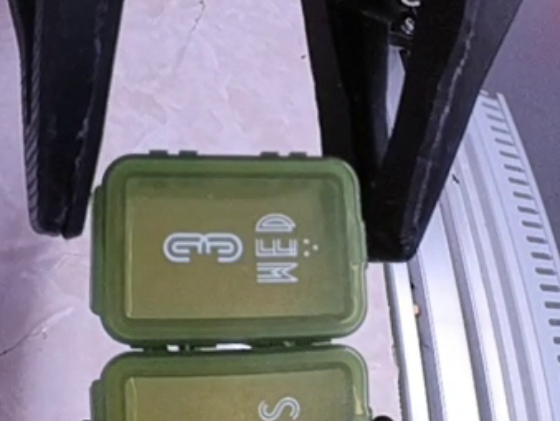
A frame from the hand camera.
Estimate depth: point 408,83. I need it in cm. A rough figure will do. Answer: 9
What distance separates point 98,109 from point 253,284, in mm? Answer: 33
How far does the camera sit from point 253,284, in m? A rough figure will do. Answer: 0.08
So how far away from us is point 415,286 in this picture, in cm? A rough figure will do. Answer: 28
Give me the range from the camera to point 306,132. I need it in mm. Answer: 310
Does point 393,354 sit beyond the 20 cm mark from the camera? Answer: Yes
